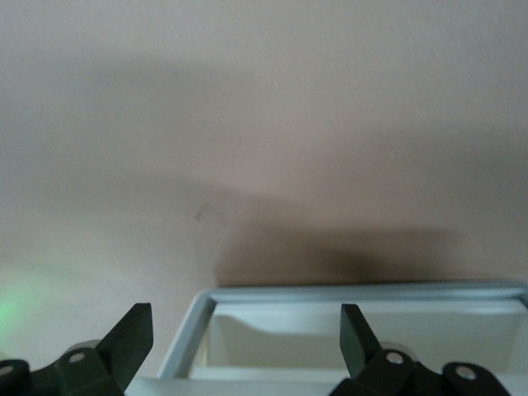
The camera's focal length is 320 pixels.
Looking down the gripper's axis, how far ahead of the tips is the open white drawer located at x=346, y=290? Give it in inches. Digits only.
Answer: 4.3
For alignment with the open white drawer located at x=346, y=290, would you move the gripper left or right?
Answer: right
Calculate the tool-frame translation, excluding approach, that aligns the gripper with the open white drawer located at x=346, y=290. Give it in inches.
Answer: 3.1 to the right, 1.0 down
